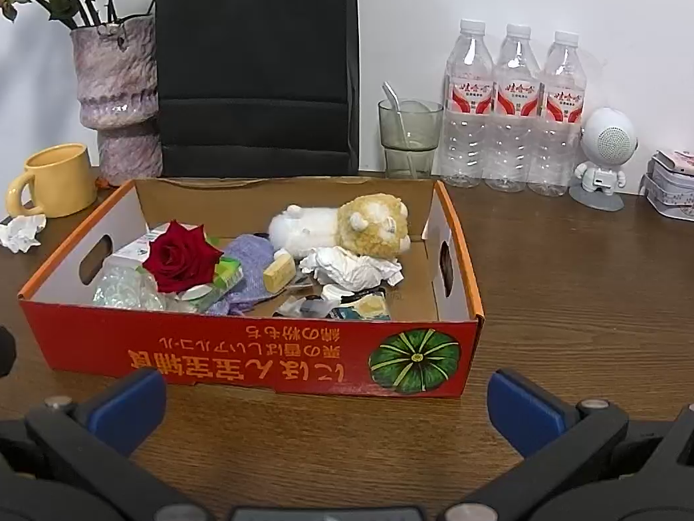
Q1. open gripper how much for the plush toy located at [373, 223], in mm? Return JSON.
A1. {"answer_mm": 58}

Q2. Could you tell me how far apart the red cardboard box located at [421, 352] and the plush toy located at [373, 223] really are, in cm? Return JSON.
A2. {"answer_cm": 12.7}

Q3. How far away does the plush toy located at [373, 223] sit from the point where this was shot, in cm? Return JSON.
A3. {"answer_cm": 39.6}

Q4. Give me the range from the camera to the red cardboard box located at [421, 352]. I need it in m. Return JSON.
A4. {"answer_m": 0.305}

